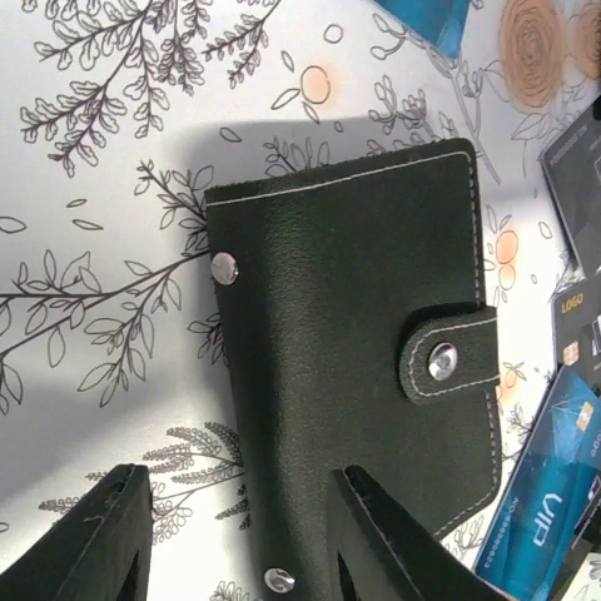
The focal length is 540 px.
to point at the card holder located at <359, 324> how must the gripper move in left right and up down
Give it in cm.

right: 2.6 / up: 1.6

My fingers vs the blue card located at <555, 485>: how far apart, left to right, in cm?

right: 12.3

How much does the wrist need to advance for the fingertips to be even with the blue card located at <555, 485>, in cm?

8.9

